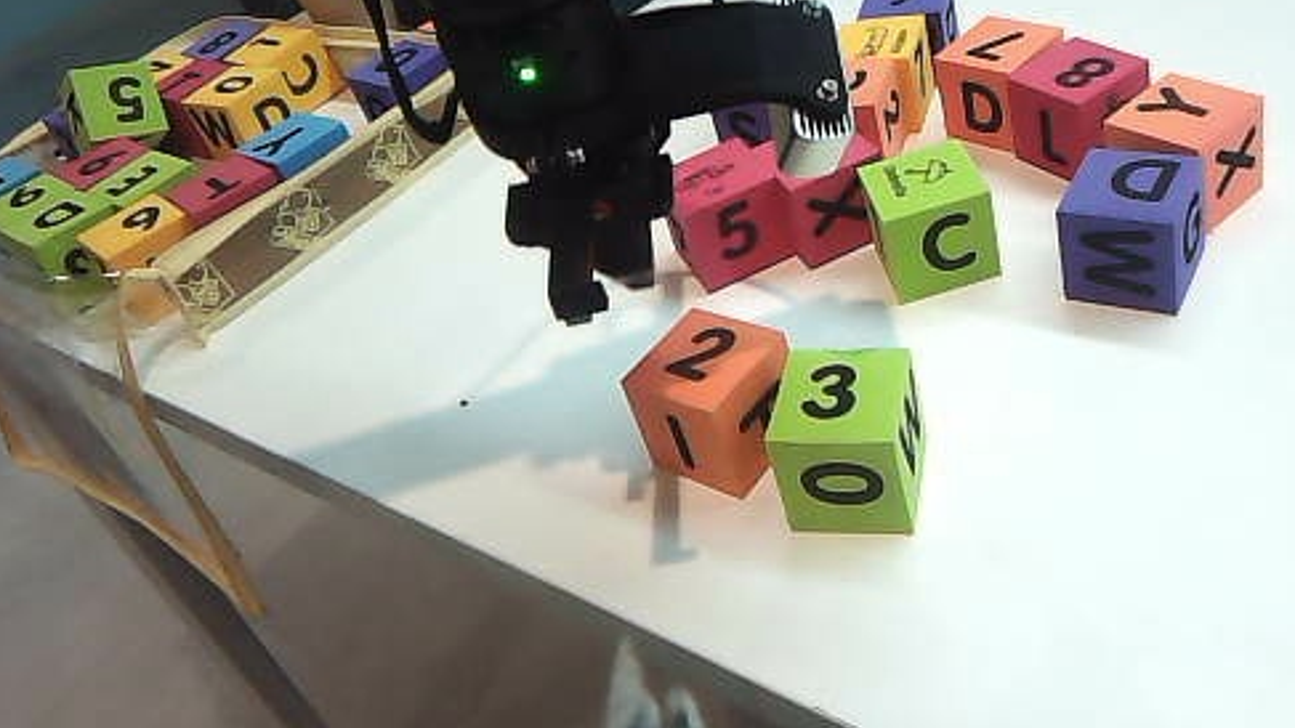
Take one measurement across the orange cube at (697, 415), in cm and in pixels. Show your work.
Real span: about 7.0 cm
Edge pixels: (682, 476), (723, 313)
Span in the image = sqrt((723 - 682)^2 + (476 - 313)^2) = 168 px
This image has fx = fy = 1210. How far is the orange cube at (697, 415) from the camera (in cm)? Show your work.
Distance = focal length * real span / span in the image = 1210 * 7.0 / 168 = 50.4 cm
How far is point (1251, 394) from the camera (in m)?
0.48
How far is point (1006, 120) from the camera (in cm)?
63.8
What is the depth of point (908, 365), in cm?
46.5
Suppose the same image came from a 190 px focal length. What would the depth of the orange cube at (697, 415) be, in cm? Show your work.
Distance = focal length * real span / span in the image = 190 * 7.0 / 168 = 7.9 cm
